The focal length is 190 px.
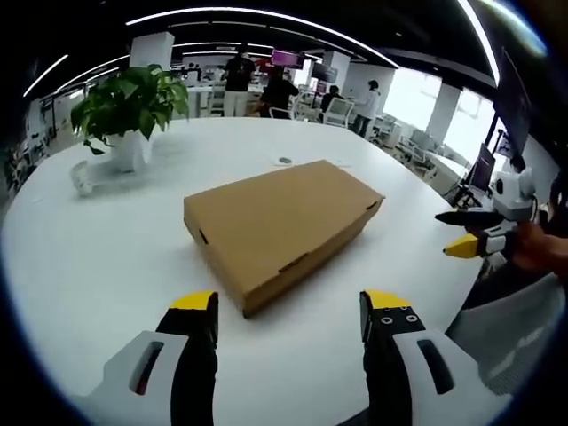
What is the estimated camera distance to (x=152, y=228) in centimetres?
26.9

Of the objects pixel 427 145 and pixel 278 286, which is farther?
pixel 427 145

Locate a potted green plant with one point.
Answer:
[128, 106]

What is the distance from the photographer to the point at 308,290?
0.251 m

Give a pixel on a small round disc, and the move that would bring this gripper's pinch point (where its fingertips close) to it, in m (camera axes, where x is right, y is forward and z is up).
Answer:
(285, 161), offset (-0.015, 0.433, 0.204)

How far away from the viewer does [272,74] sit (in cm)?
224.5

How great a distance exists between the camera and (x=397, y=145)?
12.959 feet

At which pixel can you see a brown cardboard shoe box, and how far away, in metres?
(285,225), 0.216 metres

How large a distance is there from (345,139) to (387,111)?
5351 millimetres

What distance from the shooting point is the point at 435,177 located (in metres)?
2.069

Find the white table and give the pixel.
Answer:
(98, 257)

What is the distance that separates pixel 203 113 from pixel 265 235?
3249 mm

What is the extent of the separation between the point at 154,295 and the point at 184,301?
0.174 m

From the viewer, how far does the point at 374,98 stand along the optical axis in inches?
115.11

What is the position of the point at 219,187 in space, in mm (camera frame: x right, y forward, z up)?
(-99, 247, 33)

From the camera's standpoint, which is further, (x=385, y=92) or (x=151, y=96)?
(x=385, y=92)

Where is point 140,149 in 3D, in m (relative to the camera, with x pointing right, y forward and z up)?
(-0.409, 0.367, 0.169)

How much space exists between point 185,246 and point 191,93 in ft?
9.783

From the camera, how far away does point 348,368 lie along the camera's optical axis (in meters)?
0.165

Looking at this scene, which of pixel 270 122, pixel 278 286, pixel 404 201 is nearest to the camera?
pixel 278 286

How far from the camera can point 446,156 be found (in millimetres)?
3198
